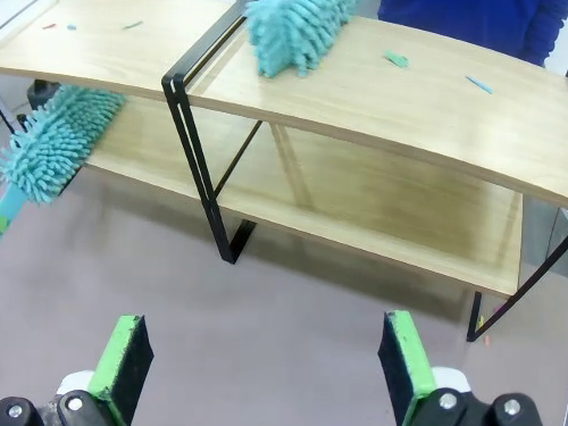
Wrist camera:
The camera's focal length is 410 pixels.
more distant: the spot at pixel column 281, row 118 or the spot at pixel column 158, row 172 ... spot at pixel column 158, row 172
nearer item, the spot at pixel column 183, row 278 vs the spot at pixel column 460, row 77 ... spot at pixel column 460, row 77
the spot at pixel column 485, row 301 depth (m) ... 0.59
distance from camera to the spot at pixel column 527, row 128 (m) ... 0.34
